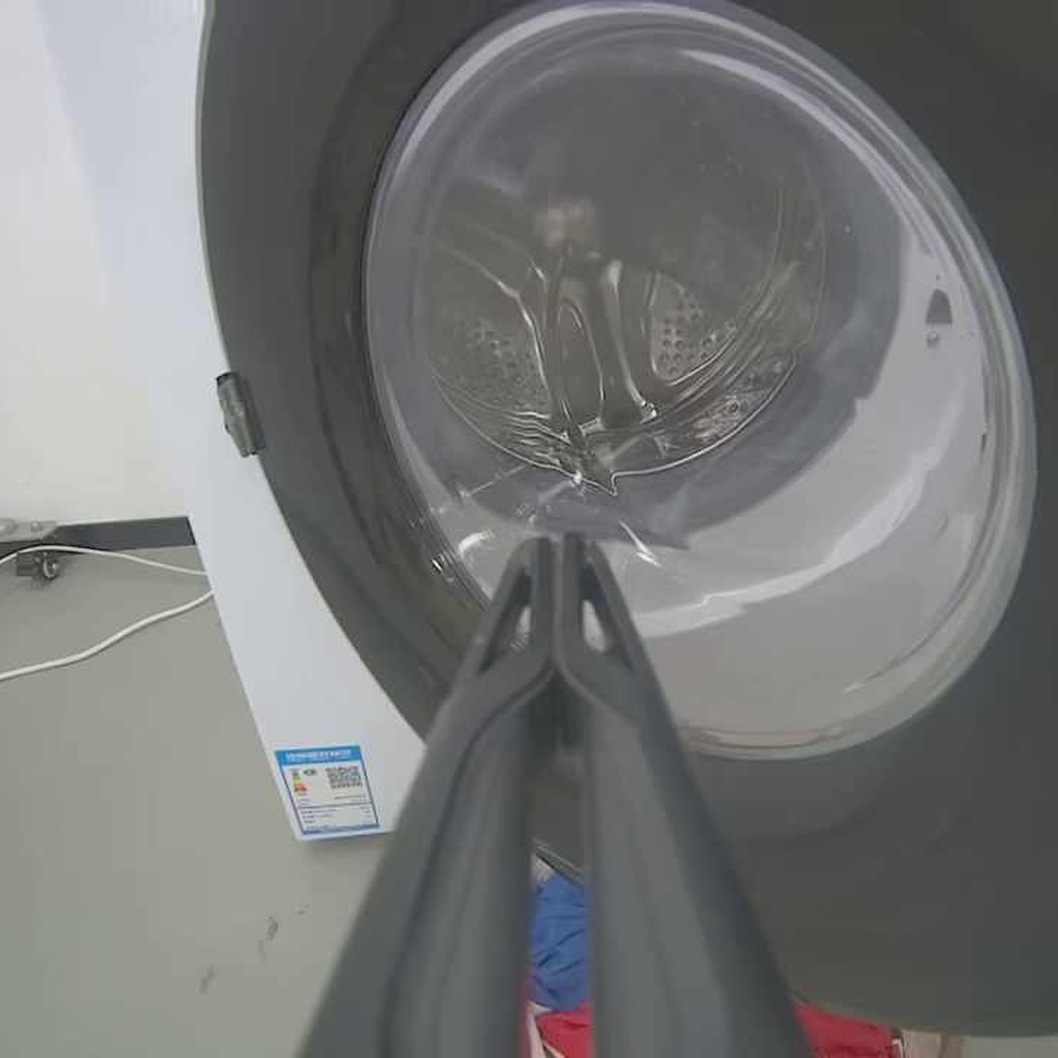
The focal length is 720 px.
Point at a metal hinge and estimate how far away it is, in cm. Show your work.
Pixel: (232, 391)
Edge pixels: (225, 373), (251, 454)
Size in the image = sqrt((251 - 225)**2 + (454 - 373)**2) = 85 px
Real size ~ 4.8 cm
Distance = focal length * real size / size in the image = 720 * 4.8 / 85 = 40.7 cm
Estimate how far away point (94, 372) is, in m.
0.987
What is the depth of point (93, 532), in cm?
111.0
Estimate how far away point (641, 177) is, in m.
0.414
